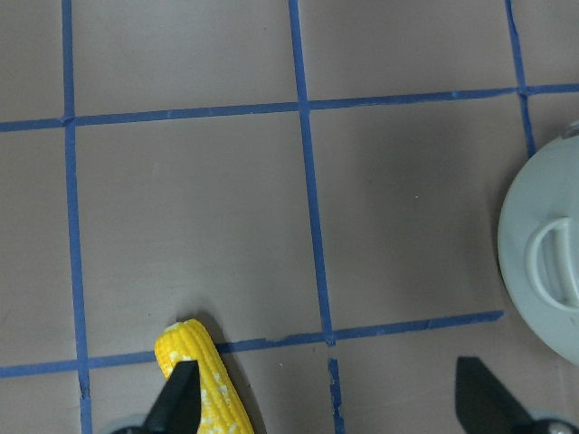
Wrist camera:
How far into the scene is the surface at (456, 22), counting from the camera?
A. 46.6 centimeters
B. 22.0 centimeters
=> A
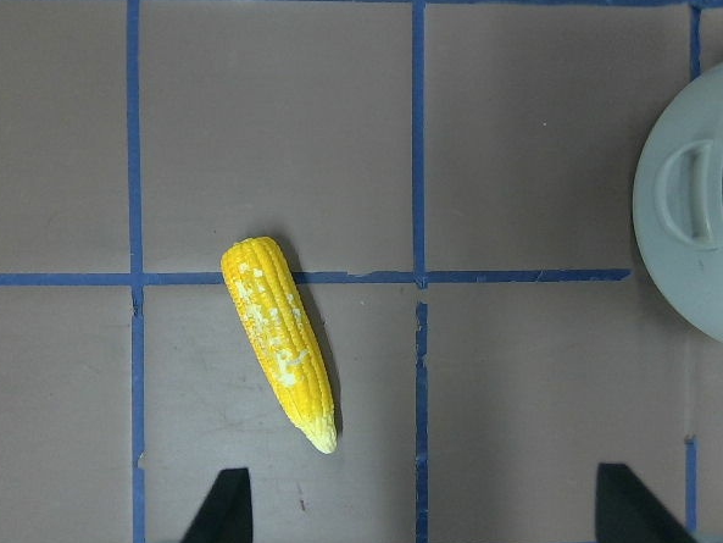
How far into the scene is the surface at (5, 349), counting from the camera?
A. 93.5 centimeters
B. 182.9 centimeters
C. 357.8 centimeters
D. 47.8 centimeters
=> D
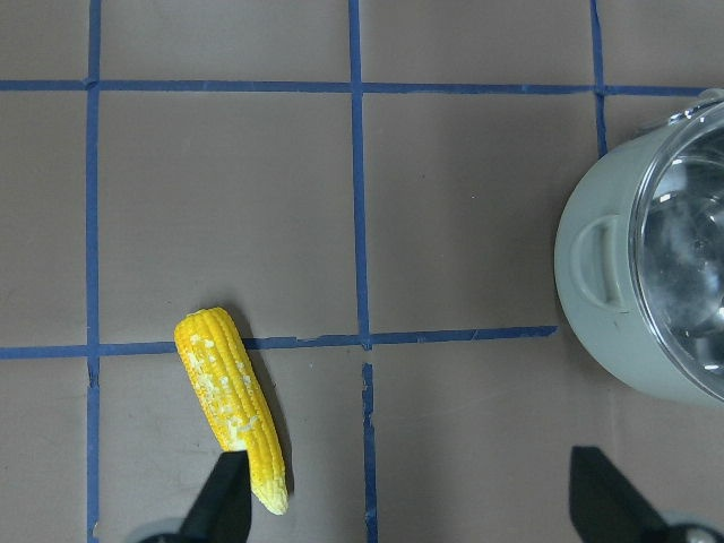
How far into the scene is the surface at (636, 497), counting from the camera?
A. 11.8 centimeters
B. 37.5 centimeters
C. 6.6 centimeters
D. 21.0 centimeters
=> A
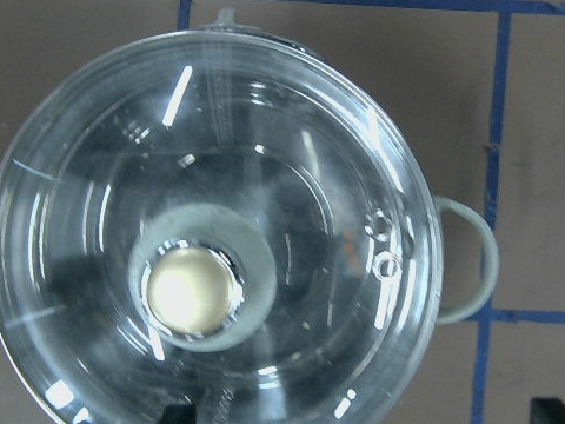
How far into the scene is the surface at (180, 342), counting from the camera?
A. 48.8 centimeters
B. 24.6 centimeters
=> B
